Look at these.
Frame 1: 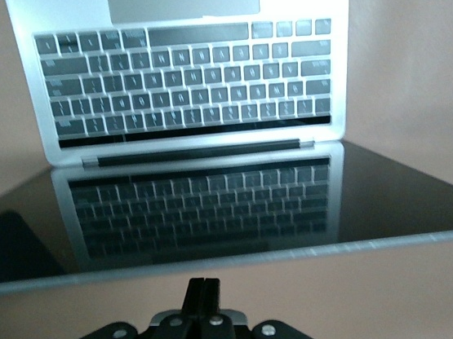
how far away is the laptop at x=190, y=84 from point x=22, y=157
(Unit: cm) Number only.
18.1
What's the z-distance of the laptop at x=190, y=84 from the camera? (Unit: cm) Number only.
30.2
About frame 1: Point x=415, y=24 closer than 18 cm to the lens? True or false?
False
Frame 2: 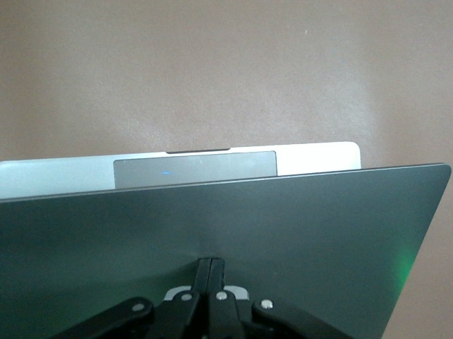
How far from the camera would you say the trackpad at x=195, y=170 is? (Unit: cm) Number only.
22.5
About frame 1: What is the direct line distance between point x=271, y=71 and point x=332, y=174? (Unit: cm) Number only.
12.3
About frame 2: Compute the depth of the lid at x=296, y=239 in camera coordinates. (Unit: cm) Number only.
17.0
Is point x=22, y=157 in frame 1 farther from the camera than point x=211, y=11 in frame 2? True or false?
True
